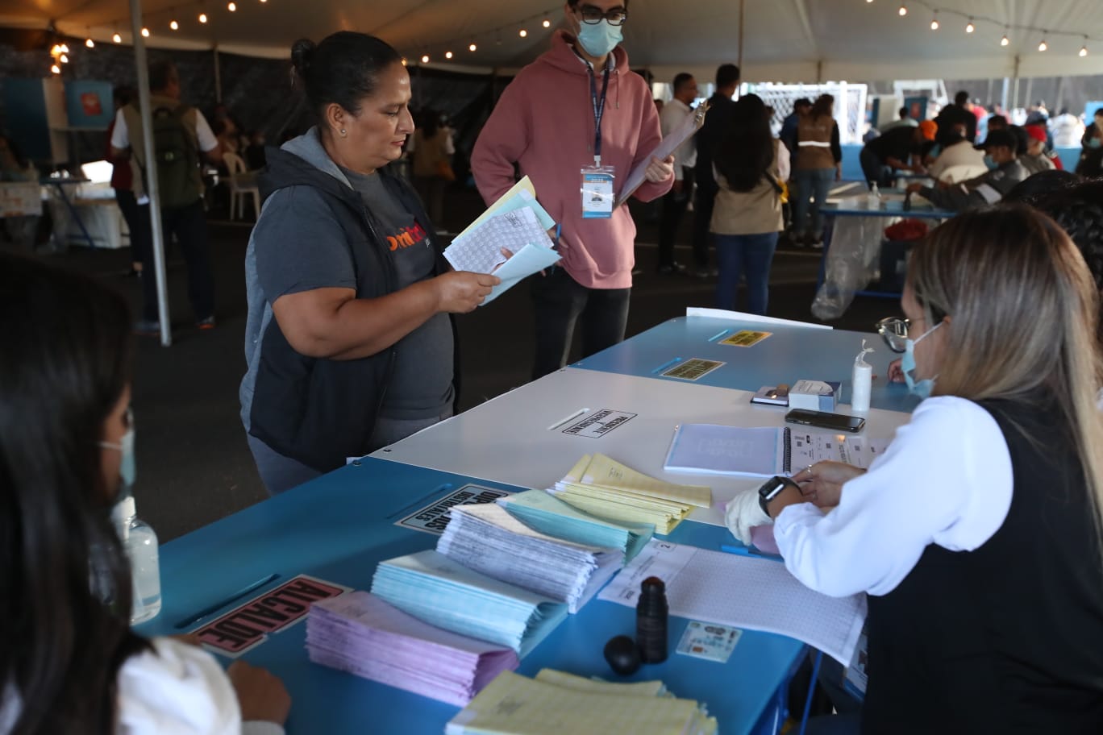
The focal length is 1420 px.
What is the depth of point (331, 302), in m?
2.957
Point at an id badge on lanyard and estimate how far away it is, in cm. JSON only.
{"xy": [598, 173], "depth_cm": 416.5}
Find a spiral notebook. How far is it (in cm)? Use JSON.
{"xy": [764, 450], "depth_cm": 304.4}
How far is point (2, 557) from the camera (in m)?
1.751
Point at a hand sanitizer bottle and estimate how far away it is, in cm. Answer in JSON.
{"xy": [139, 560], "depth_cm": 232.5}
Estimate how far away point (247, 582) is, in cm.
245.2
